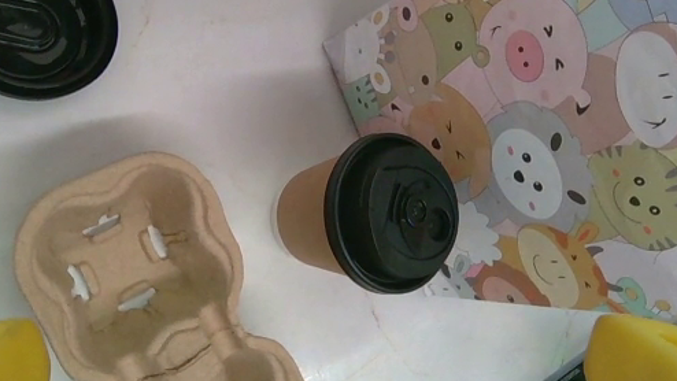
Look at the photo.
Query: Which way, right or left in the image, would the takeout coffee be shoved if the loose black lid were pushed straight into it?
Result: Right
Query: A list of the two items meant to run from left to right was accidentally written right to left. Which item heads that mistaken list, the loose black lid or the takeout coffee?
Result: The takeout coffee
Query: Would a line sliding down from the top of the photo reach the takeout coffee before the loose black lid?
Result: No
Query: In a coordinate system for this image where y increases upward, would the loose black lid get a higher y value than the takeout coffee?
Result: Yes
